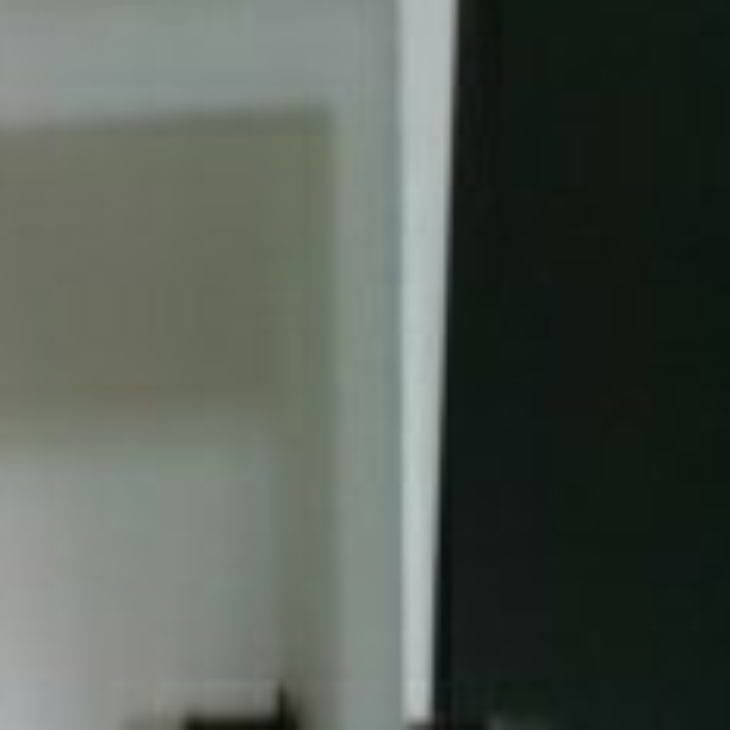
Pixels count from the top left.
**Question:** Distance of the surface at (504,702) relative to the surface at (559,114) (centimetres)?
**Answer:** About 7 cm

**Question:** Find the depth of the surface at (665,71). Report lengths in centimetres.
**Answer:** About 21 cm

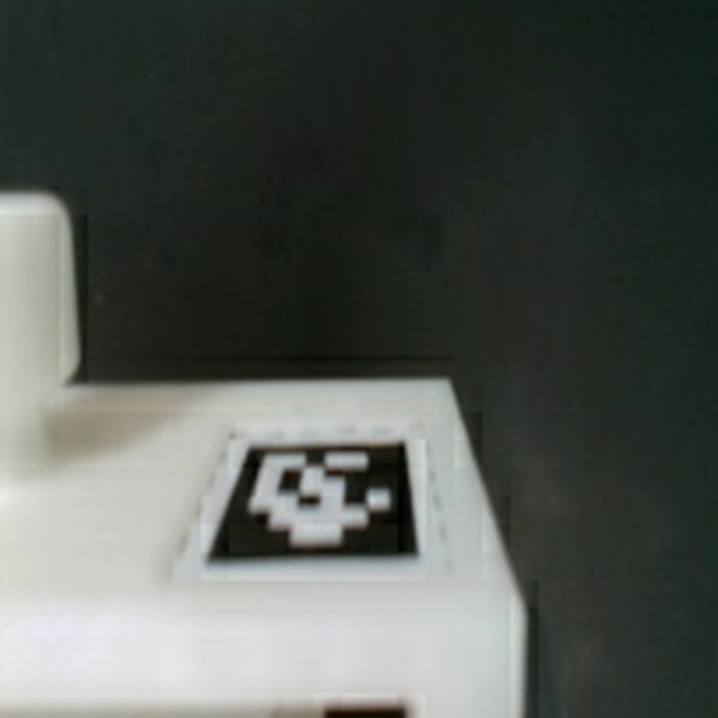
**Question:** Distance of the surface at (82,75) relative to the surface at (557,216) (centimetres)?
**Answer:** About 11 cm

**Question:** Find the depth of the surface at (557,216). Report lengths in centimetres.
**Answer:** About 13 cm

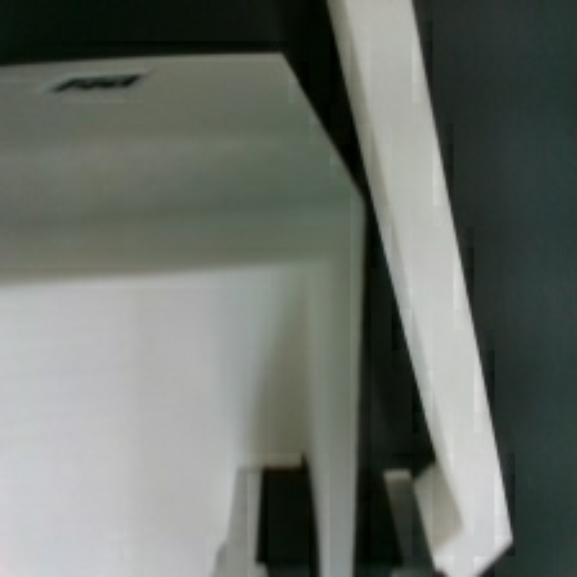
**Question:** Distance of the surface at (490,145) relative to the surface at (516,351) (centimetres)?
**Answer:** About 6 cm

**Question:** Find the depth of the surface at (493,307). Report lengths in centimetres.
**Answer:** About 20 cm

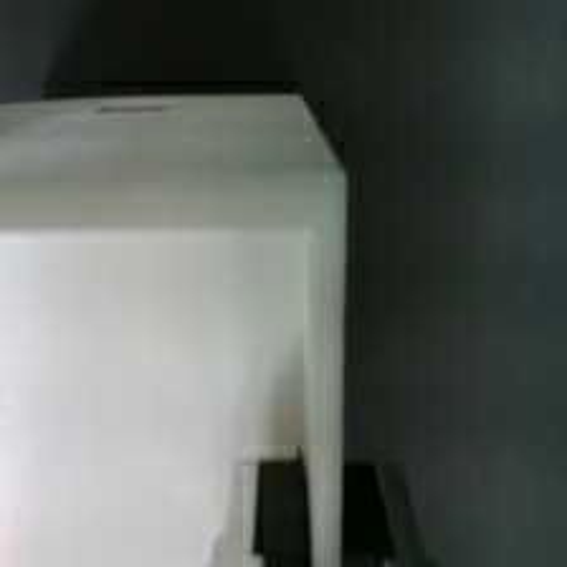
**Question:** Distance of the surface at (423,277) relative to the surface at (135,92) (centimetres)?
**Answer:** About 13 cm

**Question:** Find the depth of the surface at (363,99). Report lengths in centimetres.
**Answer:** About 17 cm

